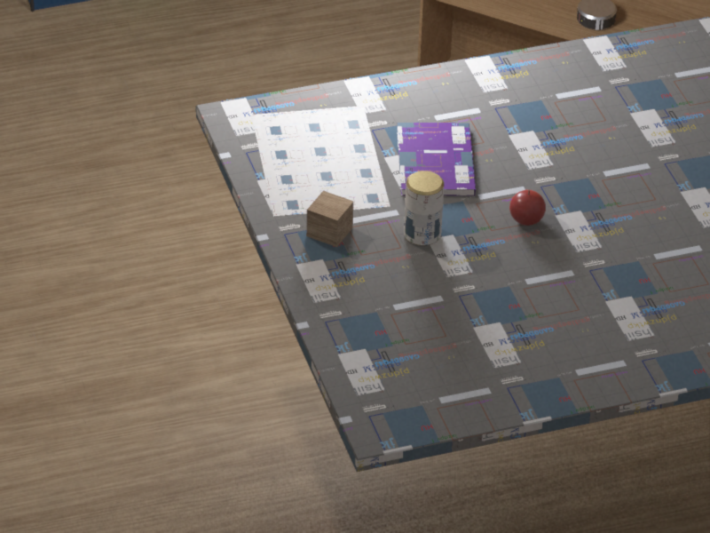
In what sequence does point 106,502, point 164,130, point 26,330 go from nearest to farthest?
point 106,502 < point 26,330 < point 164,130

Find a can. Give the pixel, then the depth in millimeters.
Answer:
[423, 208], 4928 millimeters

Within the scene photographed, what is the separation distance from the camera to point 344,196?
5086 mm

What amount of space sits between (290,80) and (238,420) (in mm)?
1125

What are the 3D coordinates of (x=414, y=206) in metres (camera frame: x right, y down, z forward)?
(0.104, -0.104, 4.932)

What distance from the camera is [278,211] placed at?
504.9cm

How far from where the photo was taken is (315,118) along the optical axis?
5.258 metres

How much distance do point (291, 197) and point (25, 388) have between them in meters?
0.884

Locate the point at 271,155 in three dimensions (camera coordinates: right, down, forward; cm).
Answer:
(-15.3, -20.3, 517.2)

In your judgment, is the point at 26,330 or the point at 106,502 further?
the point at 26,330

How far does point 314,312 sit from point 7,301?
1.211 m

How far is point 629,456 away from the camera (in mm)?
5569

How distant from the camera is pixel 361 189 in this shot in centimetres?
510.3

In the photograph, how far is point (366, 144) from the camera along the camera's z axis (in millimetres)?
5203

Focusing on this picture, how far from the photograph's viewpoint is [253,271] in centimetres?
596.2

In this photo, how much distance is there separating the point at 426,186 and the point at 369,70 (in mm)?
1621

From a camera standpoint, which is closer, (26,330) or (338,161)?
(338,161)

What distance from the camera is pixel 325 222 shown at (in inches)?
195.21
